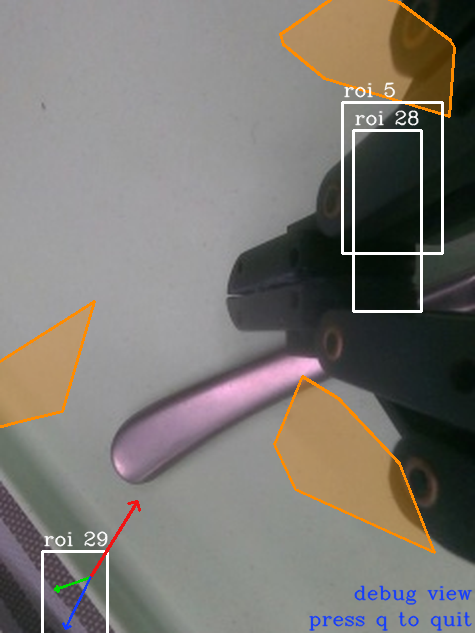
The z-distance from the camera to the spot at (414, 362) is 0.05 meters.
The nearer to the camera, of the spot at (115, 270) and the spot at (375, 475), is the spot at (375, 475).
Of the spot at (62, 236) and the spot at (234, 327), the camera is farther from the spot at (62, 236).
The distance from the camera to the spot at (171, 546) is 0.12 meters.
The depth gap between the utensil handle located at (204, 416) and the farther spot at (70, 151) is 0.02 meters.
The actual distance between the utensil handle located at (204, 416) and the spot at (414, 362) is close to 0.08 meters.
